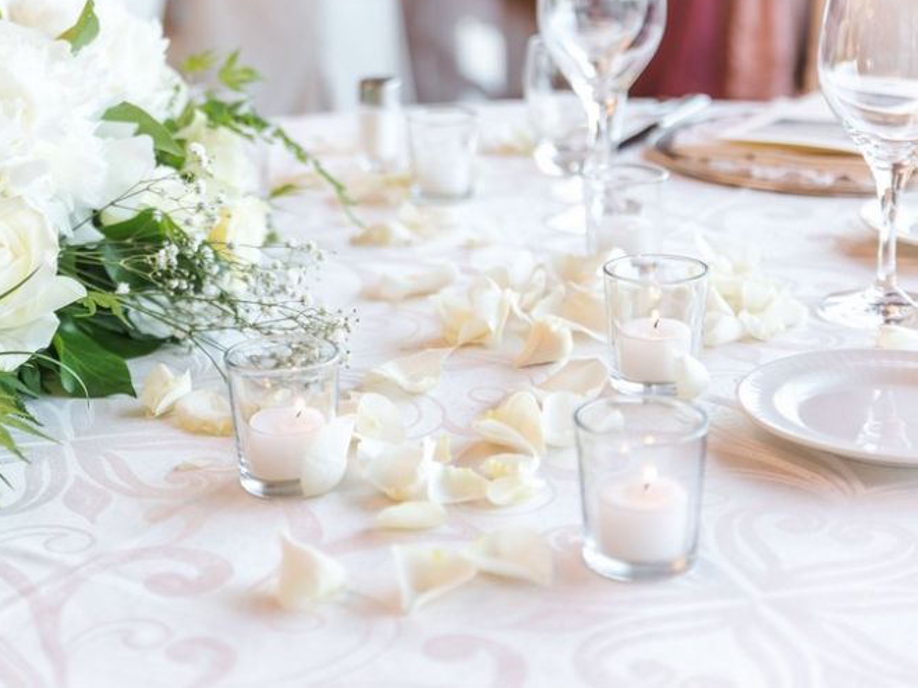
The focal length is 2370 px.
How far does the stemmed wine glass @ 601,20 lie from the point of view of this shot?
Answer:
1.46 meters.
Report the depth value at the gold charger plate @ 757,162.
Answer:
1.55 meters.
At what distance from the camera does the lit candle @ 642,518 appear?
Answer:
1.03 meters.
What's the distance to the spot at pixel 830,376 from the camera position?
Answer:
1.18 meters.
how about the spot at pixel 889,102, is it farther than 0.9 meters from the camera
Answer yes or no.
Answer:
Yes.
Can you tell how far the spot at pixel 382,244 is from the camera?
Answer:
1.45 meters.
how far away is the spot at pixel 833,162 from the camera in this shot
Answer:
1.53 meters.
